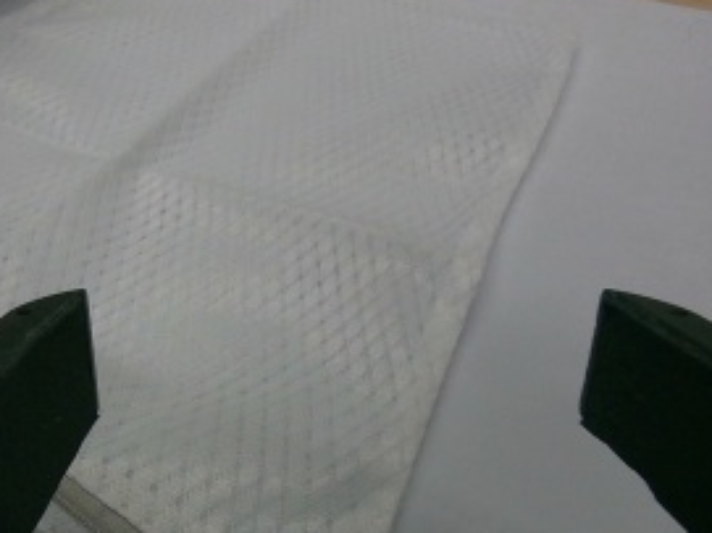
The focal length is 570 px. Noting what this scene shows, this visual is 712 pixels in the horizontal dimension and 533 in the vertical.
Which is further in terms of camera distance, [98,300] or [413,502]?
[98,300]

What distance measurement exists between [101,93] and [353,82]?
11.8cm

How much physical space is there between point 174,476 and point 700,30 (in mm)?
354

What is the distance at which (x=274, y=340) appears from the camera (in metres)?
0.174

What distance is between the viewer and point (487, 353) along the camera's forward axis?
0.592ft

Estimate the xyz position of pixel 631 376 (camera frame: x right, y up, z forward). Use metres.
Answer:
(0.041, -0.017, 0.091)

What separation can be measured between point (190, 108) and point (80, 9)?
0.122 meters

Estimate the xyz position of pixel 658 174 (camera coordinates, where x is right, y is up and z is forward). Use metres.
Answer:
(0.121, 0.037, 0.247)

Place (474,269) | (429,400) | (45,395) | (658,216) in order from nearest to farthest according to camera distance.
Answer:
(45,395) → (429,400) → (474,269) → (658,216)

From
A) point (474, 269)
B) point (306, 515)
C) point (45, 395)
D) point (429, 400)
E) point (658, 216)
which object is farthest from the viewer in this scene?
point (658, 216)

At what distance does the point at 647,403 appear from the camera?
3.47 inches

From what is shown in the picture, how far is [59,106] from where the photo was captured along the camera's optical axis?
244 millimetres

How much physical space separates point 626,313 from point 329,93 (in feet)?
0.667

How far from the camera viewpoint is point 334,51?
0.292m

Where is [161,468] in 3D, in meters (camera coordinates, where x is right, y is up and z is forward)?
(-0.051, -0.053, 0.143)

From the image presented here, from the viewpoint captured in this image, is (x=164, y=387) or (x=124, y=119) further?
(x=124, y=119)

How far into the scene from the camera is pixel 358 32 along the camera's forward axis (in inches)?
12.05

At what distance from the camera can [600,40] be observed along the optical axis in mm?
320

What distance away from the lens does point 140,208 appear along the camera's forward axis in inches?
8.09

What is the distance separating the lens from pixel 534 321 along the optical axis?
0.190 m

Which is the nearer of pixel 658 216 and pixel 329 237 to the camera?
pixel 329 237

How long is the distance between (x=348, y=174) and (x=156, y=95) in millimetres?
101

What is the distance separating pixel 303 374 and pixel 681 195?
0.558ft
